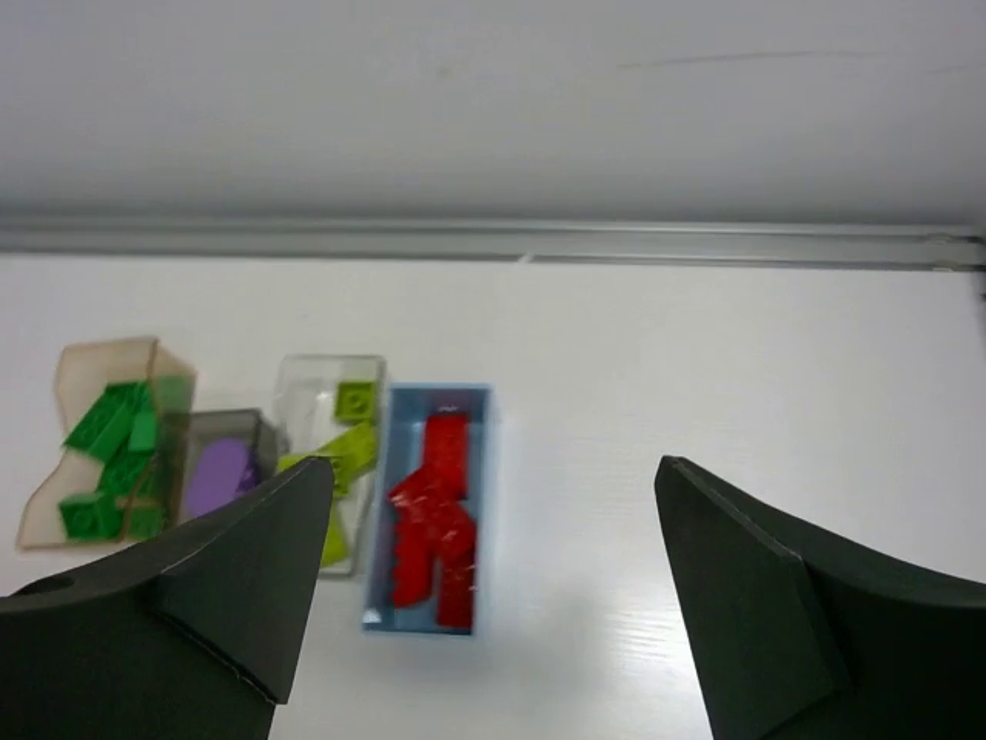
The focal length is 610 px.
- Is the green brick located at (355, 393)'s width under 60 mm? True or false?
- True
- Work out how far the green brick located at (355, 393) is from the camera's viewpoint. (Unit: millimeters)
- Somewhere near 486 mm.
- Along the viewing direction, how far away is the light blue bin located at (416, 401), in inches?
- I'd say 17.7 in.
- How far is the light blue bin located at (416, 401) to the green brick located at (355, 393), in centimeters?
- Somewhere around 6.5 cm.
